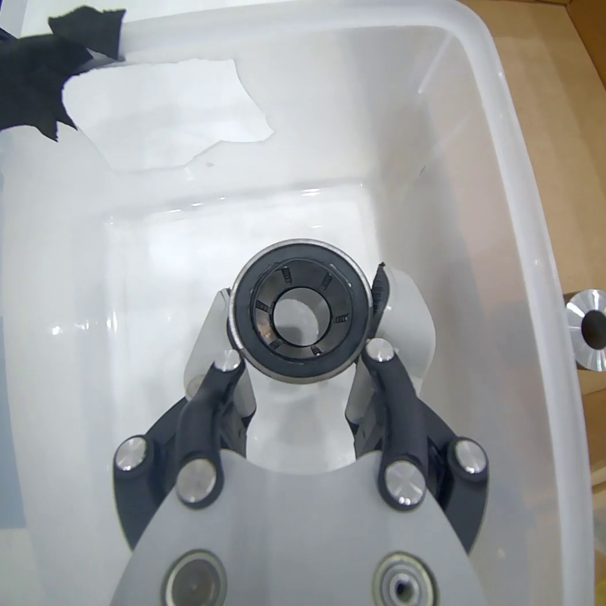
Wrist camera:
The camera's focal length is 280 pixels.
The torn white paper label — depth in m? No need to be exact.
0.11
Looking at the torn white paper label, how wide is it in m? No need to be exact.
0.07
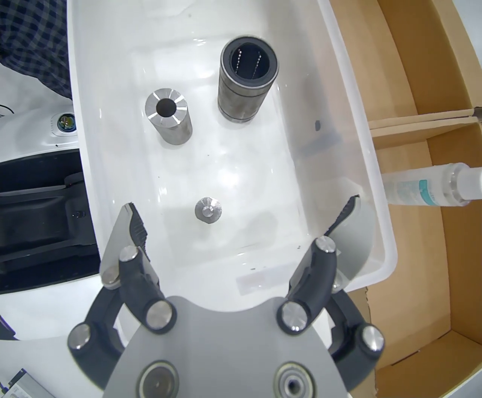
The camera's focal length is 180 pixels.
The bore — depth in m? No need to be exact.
0.17
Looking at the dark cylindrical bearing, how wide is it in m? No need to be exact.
0.05
